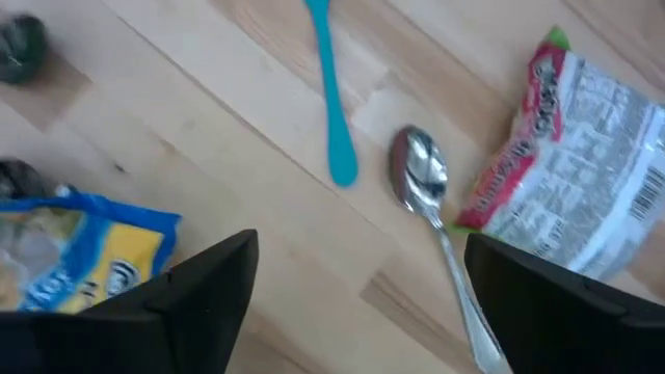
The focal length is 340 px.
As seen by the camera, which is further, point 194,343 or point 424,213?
point 424,213

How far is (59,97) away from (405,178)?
23.0 centimetres

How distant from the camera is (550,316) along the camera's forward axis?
0.231 ft

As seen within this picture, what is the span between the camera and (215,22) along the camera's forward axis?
0.725 feet

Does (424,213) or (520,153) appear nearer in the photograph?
(520,153)

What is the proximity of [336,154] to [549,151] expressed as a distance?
0.127m

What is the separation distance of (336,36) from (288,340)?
208mm

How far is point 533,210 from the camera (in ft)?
0.641

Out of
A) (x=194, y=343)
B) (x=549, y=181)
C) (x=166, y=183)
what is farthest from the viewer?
(x=166, y=183)

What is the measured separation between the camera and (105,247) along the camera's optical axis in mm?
181

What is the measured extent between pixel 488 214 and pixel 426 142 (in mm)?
56

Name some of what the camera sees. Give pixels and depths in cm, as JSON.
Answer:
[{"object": "red-and-white snack pack", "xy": [582, 170], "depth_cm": 19.4}, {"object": "teal spatula", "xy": [333, 88], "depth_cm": 22.2}, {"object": "spoon", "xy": [422, 182], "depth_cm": 21.5}]

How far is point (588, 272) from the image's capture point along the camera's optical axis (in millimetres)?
203

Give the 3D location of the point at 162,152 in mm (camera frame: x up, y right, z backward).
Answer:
(24, -113, -222)

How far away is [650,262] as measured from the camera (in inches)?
9.40

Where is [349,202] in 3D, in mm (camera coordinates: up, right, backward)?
(-9, 11, -229)

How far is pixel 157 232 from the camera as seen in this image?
180 mm

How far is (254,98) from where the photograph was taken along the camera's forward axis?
224 millimetres
